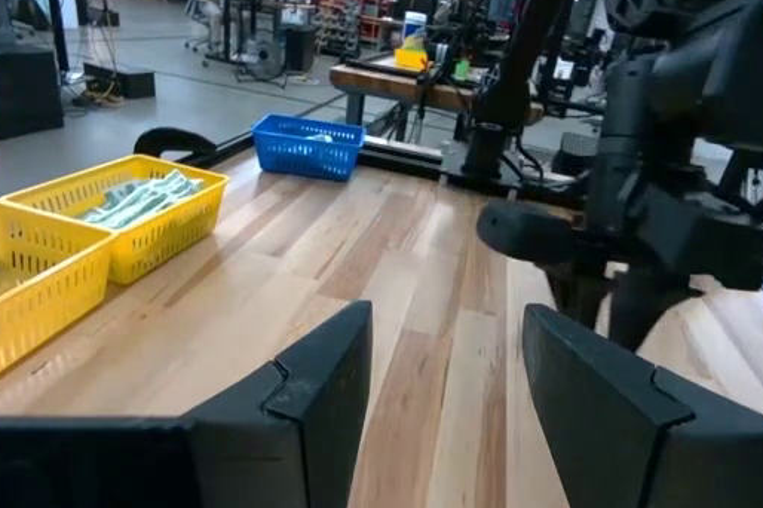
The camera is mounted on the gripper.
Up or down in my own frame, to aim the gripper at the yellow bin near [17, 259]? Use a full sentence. For pointing at the yellow bin near [17, 259], the required vertical shift in the gripper's frame is down.
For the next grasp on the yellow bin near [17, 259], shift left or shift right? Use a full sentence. From the hand's current position, the yellow bin near [17, 259] is to the left.
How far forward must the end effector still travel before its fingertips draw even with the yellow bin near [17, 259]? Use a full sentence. The yellow bin near [17, 259] lies ahead of the gripper tips, along the gripper axis, by 0.253 metres.
